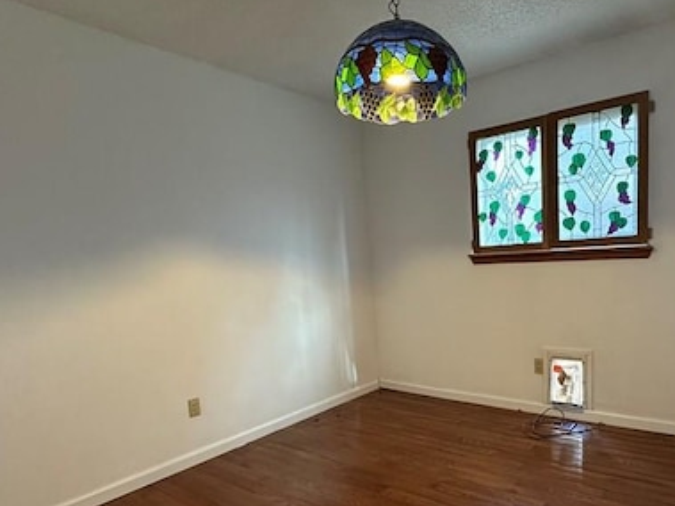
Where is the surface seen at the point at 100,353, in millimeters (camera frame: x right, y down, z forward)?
(-1208, 555, 2714)

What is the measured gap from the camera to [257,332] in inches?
133

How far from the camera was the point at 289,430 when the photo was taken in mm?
3382

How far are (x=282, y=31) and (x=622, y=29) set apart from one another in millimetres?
1917

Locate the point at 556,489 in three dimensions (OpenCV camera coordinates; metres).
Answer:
(1.09, 1.17, 2.09)

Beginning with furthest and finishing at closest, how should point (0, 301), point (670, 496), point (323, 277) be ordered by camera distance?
1. point (323, 277)
2. point (0, 301)
3. point (670, 496)

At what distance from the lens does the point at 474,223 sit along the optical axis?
3.47 m

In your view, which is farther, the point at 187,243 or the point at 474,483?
the point at 187,243

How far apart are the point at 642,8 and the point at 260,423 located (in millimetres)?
3372

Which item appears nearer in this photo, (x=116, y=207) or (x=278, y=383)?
(x=116, y=207)

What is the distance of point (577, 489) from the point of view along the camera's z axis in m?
2.06

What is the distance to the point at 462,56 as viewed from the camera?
10.3 ft

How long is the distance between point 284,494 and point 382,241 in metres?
2.28

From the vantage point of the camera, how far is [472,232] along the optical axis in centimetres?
349

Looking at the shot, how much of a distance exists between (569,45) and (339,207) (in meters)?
1.98

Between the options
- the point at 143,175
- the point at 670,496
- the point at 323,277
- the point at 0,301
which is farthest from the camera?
the point at 323,277

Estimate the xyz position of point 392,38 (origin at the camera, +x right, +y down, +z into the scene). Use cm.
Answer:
(19, -65, 159)

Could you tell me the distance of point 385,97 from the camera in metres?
1.68

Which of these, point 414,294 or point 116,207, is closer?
point 116,207

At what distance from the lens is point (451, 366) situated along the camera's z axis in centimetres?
367

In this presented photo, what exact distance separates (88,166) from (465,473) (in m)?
2.52

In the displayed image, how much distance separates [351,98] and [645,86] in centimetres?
206

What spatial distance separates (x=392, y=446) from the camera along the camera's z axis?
2.87m
